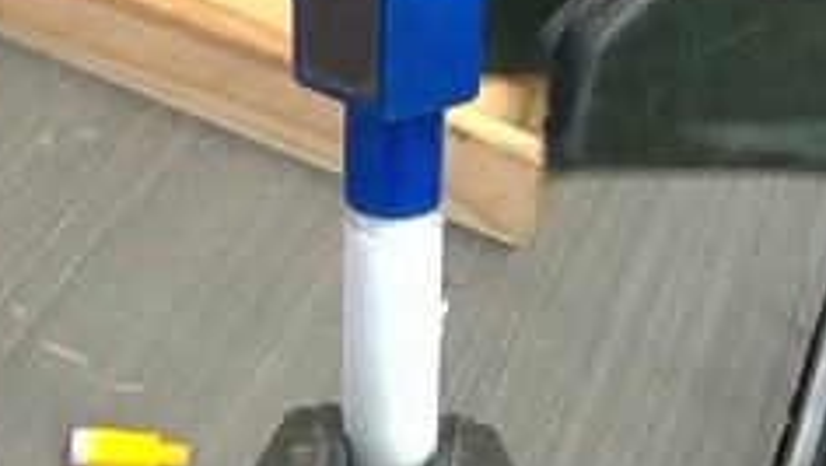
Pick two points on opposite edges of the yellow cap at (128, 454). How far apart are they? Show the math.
Actual span ≈ 4.0 cm
Edges: (70, 449), (185, 459)
Span in pixels = √((185 − 70)² + (459 − 449)²) = 115 px
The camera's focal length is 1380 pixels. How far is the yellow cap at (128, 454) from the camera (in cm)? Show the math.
Distance = focal length × actual span / span in pixels = 1380 × 4.0 / 115 = 48.0 cm
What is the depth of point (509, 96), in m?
0.65
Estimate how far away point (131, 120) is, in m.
0.59
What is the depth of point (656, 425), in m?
0.57
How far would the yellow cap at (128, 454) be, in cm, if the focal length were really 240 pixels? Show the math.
Distance = focal length × actual span / span in pixels = 240 × 4.0 / 115 = 8.3 cm
